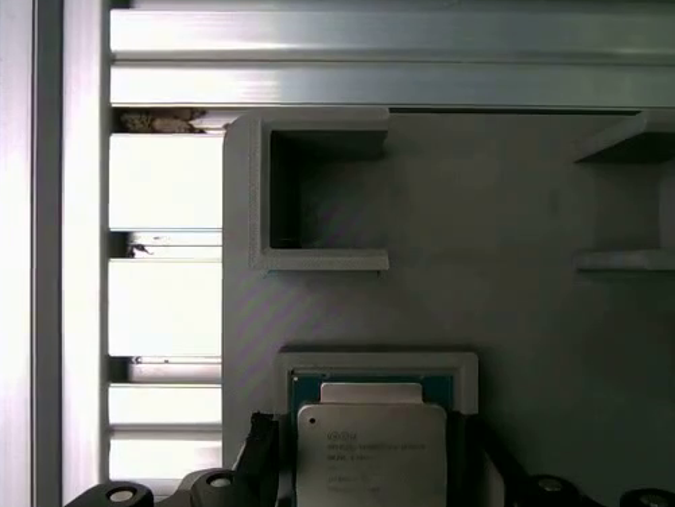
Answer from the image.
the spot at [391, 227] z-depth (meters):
0.163
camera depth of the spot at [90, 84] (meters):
0.170
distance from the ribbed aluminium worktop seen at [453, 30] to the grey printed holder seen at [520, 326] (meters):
0.096
